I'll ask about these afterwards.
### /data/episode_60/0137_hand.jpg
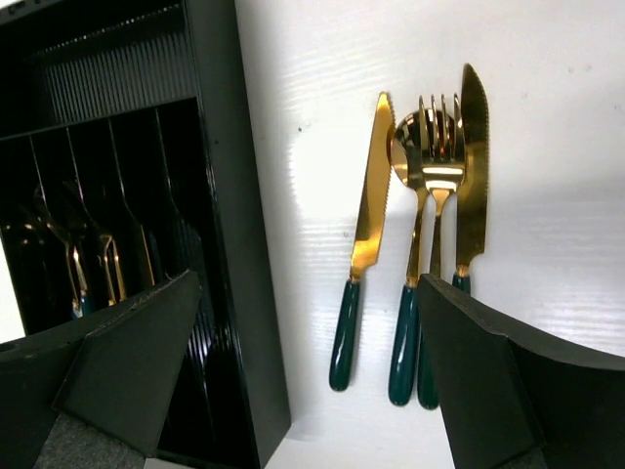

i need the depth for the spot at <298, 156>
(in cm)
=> 25.1 centimetres
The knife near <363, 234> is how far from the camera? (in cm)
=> 24.3 centimetres
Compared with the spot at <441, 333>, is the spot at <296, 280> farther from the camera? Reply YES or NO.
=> YES
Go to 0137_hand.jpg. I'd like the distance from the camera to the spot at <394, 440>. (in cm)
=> 26.6 centimetres
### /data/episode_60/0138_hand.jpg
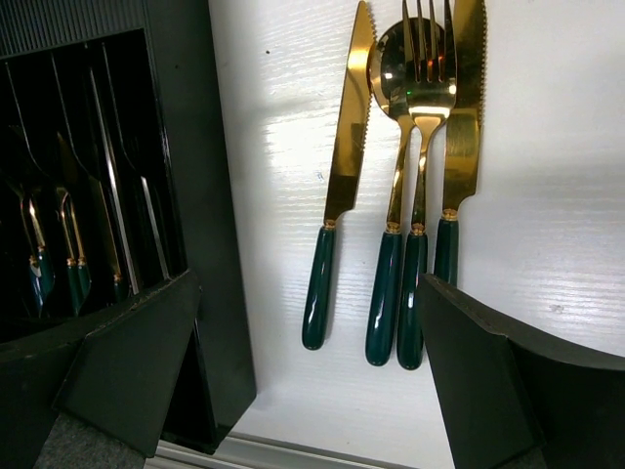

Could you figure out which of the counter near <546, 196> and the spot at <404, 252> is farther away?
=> The spot at <404, 252>
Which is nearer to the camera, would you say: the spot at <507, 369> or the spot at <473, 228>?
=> The spot at <507, 369>
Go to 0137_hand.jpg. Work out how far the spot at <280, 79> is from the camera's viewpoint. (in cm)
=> 24.5 centimetres
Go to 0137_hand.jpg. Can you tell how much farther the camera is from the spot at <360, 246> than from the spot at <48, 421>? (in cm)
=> 17.5 centimetres
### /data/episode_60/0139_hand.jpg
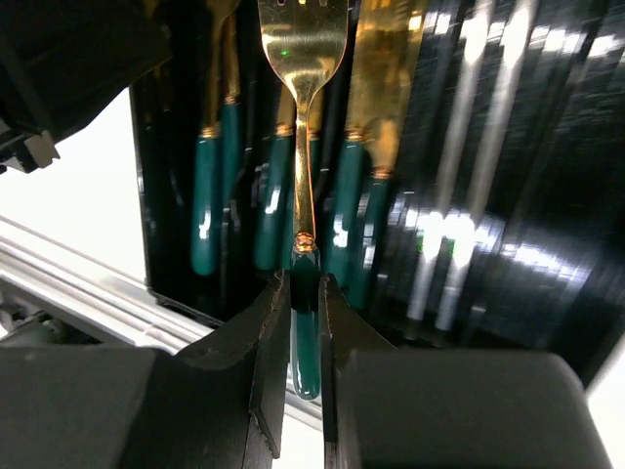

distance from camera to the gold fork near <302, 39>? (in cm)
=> 14.5 centimetres
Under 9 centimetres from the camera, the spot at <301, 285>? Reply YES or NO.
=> NO
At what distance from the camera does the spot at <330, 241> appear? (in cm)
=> 20.2 centimetres
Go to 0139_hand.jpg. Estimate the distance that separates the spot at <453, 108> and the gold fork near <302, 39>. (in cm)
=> 6.8 centimetres
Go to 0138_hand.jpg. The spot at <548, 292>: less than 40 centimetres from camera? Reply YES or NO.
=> YES
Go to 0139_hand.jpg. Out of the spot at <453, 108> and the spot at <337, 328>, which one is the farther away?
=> The spot at <453, 108>
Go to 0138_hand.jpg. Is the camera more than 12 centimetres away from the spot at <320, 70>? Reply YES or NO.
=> YES
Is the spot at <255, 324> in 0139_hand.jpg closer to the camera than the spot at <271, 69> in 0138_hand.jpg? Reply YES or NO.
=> YES
